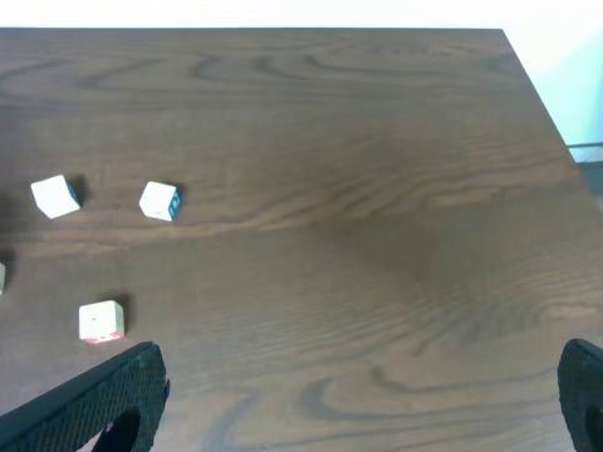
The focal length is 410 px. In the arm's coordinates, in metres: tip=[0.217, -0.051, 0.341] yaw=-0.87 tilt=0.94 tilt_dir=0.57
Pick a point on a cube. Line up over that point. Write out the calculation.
Cube: pixel (160, 202)
Spot straight below the gripper: (290, 428)
Error right in the image ~ -0.163 m
Error up in the image ~ 0.218 m
Image right, in the arm's axes = (cos(yaw), sin(yaw)) = (cos(-0.87), sin(-0.87)) = (0.645, -0.764)
Image up, in the arm's axes = (-sin(yaw), cos(yaw)) = (0.764, 0.645)
Move = error right * image right + error up * image up = -0.163 * (0.645, -0.764) + 0.218 * (0.764, 0.645) = (0.061, 0.265) m
Target = tip + move = (0.217, -0.051) + (0.061, 0.265) = (0.278, 0.214) m
Length of the move = sqrt(0.061**2 + 0.265**2) = 0.272 m
Already lined up (within 0.02 m)? 0.272 >= 0.02, so no
